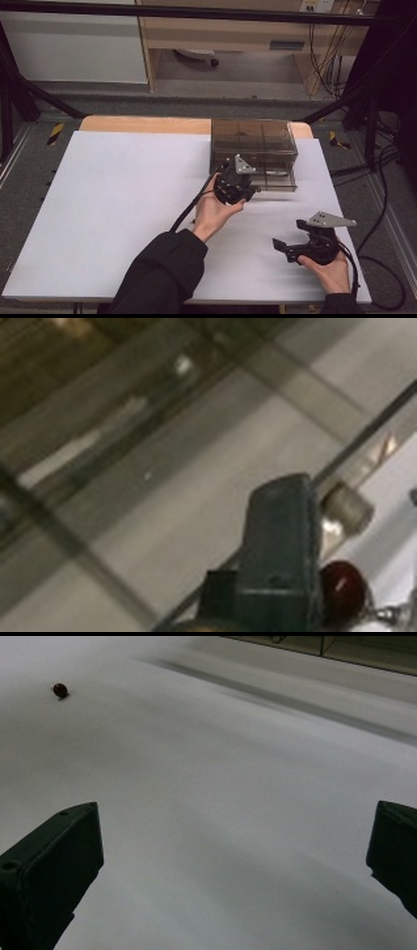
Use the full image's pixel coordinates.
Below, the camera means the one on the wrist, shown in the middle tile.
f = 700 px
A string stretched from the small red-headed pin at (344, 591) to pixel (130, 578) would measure 0.125 m.
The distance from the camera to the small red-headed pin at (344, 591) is 0.090 m.
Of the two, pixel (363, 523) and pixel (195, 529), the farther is pixel (195, 529).
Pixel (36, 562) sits 0.213 m from the camera.
